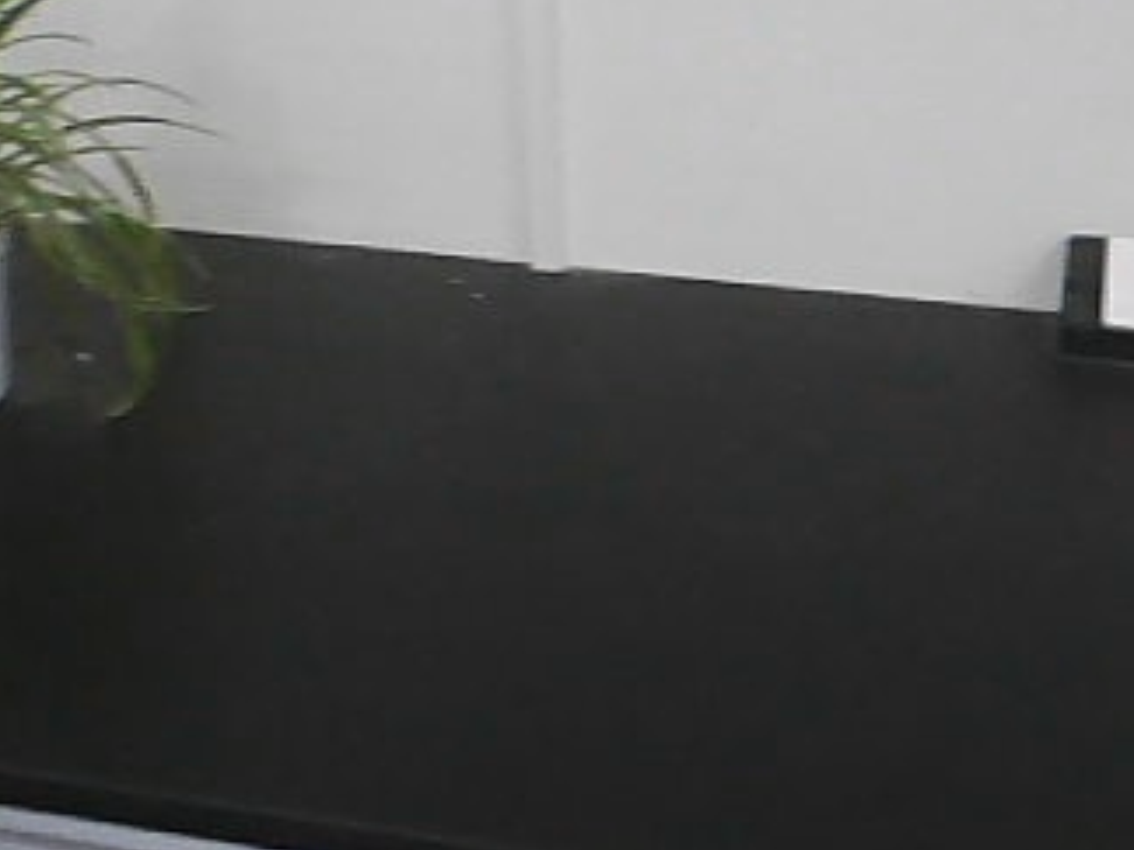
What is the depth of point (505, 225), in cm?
145.2
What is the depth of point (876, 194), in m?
1.370
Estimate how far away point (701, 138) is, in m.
1.389
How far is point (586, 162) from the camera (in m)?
1.420
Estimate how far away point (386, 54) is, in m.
1.409
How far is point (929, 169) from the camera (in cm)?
135.1
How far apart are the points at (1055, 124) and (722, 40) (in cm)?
26.6
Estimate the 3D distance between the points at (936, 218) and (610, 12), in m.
0.305
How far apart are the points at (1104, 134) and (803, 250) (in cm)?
25.3
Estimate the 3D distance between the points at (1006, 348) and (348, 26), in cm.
59.4
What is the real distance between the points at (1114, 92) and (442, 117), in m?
0.539
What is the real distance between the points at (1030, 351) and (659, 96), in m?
0.358
